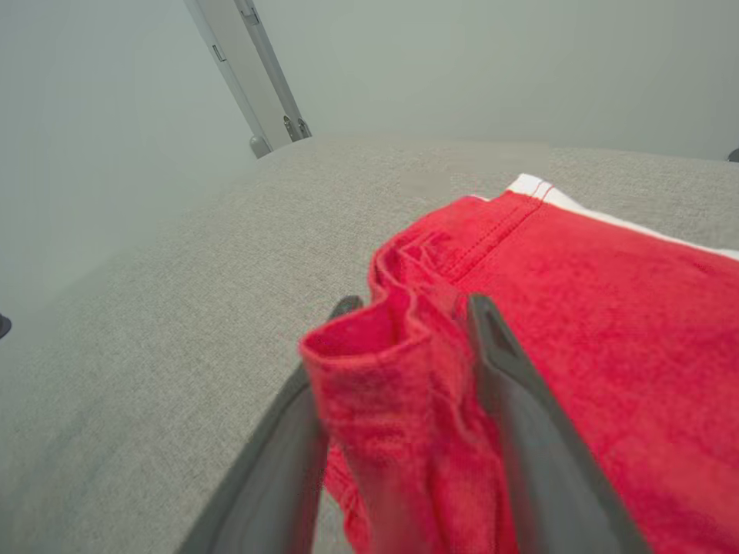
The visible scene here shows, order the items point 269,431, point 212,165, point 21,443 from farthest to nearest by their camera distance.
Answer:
point 212,165, point 21,443, point 269,431

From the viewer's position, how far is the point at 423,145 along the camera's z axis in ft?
1.266

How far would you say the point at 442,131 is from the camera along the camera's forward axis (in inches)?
29.61

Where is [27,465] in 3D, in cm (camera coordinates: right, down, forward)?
(-21.0, 11.6, 24.2)

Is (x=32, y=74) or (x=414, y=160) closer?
(x=414, y=160)

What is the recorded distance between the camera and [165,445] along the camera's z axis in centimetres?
20.5

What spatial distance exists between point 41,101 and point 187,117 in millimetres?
274

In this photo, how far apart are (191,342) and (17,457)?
13.1 centimetres

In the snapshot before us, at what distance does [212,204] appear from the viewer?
443mm

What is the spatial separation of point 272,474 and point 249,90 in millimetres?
1134

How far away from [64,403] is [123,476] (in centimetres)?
10.5

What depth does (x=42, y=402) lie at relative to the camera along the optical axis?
0.280 m

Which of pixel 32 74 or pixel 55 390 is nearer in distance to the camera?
pixel 55 390

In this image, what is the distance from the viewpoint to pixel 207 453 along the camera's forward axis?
0.624 feet

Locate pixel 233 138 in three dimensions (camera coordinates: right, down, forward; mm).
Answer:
(-350, -362, 1016)

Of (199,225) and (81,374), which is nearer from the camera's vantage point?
(81,374)

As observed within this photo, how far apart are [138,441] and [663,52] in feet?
2.123

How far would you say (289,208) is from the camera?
357 mm

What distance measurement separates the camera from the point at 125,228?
2.851ft

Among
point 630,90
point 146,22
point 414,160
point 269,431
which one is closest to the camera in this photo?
point 269,431

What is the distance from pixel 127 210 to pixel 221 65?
1.363ft

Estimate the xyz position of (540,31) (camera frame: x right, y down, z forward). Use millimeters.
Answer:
(243, -351, 514)

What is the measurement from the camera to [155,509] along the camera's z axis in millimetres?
181
